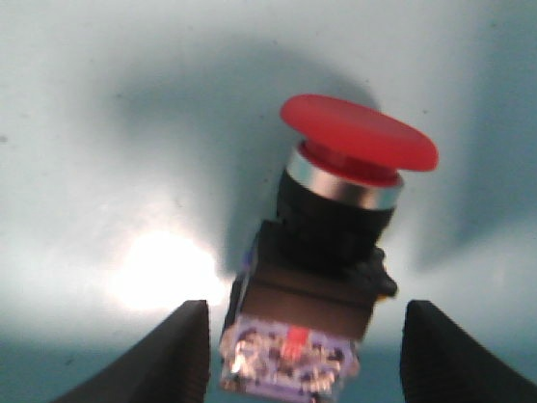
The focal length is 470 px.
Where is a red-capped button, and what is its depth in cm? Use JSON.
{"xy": [354, 130], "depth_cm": 10.8}
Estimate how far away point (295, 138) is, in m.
0.144
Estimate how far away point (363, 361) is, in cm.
17.0
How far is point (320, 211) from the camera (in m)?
0.116
